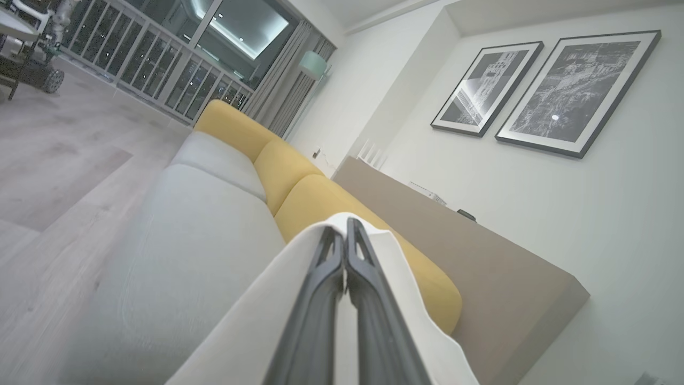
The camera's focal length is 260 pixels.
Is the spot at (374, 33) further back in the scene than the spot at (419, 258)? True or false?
true
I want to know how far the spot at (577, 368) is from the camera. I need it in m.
0.79 m
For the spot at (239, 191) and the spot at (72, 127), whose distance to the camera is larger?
the spot at (72, 127)
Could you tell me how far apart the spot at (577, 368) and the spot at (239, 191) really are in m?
1.60 m
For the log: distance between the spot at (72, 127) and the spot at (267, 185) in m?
1.38 m
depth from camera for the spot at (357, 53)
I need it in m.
2.91 m
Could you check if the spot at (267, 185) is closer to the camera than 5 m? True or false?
true
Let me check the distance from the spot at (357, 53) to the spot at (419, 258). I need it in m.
2.78 m
